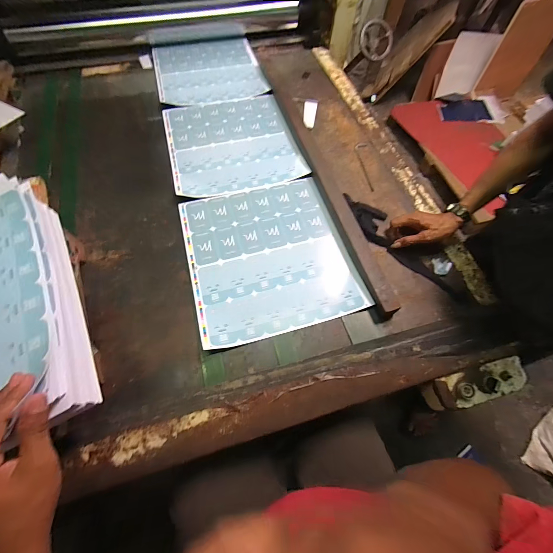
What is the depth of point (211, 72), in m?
0.971
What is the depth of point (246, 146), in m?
0.803
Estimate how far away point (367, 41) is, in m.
0.995
